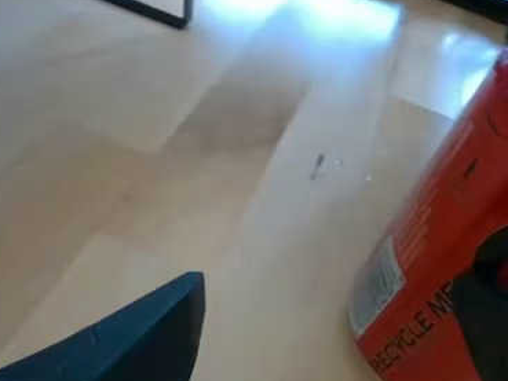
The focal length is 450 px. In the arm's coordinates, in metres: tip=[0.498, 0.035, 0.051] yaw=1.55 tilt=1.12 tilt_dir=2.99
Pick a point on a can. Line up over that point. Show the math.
Can: pixel (494, 194)
Where the gripper would land: (282, 375)
Offset right in the image ≈ 0.026 m
Offset up in the image ≈ 0.007 m
Image right, in the arm's axes = (cos(yaw), sin(yaw)) = (cos(1.55), sin(1.55)) = (0.021, 1.000)
Image up, in the arm's axes = (-sin(yaw), cos(yaw)) = (-1.000, 0.021)
Move = offset right · image right + offset up · image up = 0.026 · (0.021, 1.000) + 0.007 · (-1.000, 0.021) = (-0.006, 0.026) m
Target = tip + move = (0.498, 0.035) + (-0.006, 0.026) = (0.492, 0.061) m
Length of the move = √((-0.006)² + 0.026²) = 0.027 m
Lined up to begin with (within 0.02 m)? 0.027 ≥ 0.02, so no
